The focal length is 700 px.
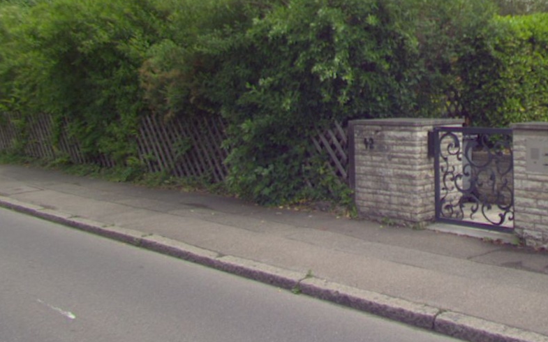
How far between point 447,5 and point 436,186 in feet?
8.56

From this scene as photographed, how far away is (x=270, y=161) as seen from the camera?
31.0 ft

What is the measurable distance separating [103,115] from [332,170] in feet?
20.4

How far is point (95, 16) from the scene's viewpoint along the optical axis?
12.7m

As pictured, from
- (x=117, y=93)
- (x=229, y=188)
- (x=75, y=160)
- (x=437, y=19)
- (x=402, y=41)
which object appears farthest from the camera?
(x=75, y=160)

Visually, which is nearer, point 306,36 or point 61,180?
point 306,36

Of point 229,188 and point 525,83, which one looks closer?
point 525,83

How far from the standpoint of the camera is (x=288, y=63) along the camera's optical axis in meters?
8.53

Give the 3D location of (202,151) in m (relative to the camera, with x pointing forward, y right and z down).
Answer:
(11.09, -1.04, -0.31)

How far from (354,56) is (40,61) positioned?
9623mm

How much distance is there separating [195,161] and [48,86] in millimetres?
5734

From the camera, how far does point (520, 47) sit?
898 cm

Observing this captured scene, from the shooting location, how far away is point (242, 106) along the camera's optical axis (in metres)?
9.42

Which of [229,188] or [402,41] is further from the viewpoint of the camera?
[229,188]

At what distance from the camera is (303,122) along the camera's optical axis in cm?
886

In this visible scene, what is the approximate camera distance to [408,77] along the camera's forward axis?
28.6ft

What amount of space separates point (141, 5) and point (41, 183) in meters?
3.57

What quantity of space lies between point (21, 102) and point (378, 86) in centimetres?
1080

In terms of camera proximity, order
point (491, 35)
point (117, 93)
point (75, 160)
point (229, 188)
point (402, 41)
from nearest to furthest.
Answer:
point (491, 35)
point (402, 41)
point (229, 188)
point (117, 93)
point (75, 160)

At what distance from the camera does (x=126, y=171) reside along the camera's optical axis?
12792mm

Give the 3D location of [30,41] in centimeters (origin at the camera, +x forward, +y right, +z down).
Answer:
(1558, -497, -267)

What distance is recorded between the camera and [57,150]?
15629 millimetres

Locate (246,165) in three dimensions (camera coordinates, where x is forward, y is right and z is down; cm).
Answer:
(1007, -35, -9)
